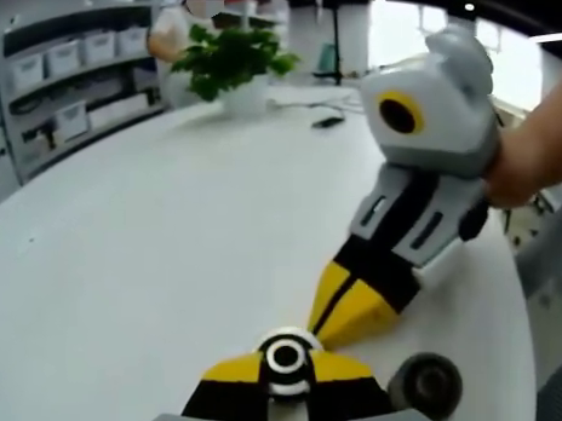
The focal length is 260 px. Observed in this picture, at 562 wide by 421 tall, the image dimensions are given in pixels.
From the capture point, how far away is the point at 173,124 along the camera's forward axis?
0.806 meters

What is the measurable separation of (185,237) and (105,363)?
0.466 ft

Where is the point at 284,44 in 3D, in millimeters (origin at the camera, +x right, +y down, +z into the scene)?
(45, -2917, 3833)

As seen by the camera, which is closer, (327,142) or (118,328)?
(118,328)

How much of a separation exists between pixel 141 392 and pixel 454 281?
0.789 feet

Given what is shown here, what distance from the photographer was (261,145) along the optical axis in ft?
1.542

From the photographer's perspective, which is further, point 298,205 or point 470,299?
point 298,205

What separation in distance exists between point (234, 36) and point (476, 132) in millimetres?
692

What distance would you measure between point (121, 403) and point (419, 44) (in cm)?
548.3

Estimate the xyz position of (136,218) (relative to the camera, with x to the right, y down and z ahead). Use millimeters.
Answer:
(-175, 6, 278)

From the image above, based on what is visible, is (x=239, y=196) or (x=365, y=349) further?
(x=239, y=196)

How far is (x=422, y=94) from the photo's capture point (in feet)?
0.341

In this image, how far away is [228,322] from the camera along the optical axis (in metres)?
0.156

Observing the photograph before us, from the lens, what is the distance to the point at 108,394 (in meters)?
0.102

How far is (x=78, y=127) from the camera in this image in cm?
155.6

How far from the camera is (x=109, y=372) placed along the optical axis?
0.117 m

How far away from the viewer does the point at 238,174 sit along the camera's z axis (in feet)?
1.183

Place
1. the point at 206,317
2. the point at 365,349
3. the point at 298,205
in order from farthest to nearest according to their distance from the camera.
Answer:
the point at 298,205 > the point at 206,317 > the point at 365,349

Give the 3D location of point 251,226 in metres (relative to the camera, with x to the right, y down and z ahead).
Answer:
(-0.029, 0.016, 0.248)

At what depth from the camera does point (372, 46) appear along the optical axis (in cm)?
400.8

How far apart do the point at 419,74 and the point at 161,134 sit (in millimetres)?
726

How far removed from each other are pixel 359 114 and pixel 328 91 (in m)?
0.683

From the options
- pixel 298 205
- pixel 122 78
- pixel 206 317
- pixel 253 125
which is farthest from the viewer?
pixel 122 78
